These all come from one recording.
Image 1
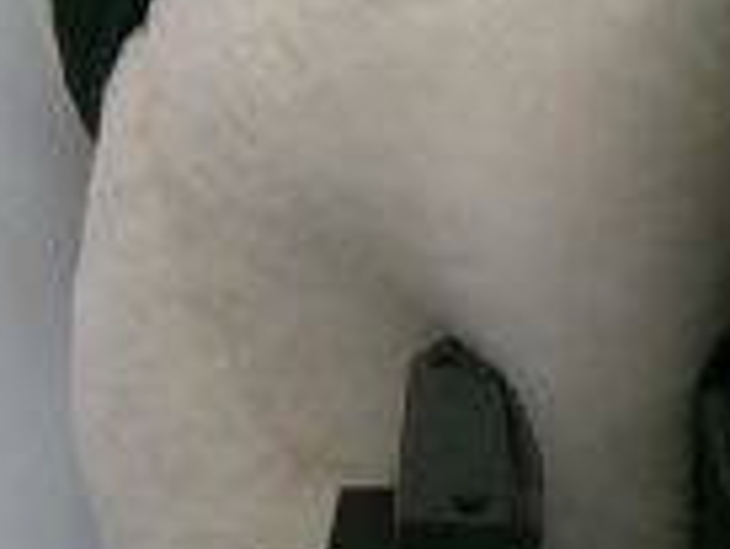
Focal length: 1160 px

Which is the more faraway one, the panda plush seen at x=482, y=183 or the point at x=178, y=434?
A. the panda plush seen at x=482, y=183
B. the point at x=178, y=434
B. the point at x=178, y=434

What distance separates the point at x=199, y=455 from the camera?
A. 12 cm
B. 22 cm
A. 12 cm

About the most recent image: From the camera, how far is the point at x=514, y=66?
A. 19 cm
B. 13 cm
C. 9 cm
C. 9 cm

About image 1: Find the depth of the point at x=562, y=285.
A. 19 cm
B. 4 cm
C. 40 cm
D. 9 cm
D. 9 cm

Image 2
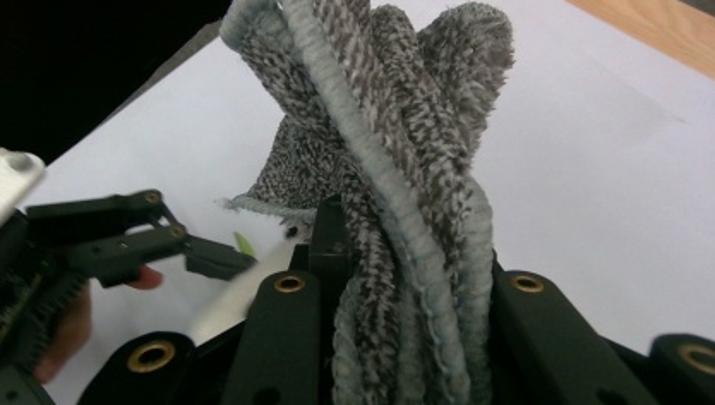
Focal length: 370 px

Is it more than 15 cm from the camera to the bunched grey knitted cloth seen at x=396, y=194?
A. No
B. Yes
A. No

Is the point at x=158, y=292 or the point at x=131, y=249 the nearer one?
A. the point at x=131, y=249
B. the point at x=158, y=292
A. the point at x=131, y=249

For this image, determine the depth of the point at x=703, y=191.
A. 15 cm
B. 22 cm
B. 22 cm

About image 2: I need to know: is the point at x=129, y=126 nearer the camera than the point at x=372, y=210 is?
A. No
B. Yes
A. No

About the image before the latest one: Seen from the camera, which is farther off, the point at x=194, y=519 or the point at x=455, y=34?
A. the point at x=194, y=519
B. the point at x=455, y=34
A. the point at x=194, y=519

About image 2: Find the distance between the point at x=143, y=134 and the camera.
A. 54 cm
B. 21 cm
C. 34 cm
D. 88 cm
C. 34 cm

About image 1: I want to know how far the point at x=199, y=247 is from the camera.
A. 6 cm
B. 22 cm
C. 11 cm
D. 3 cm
C. 11 cm

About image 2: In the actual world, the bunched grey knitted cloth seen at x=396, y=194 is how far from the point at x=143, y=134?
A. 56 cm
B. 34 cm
B. 34 cm

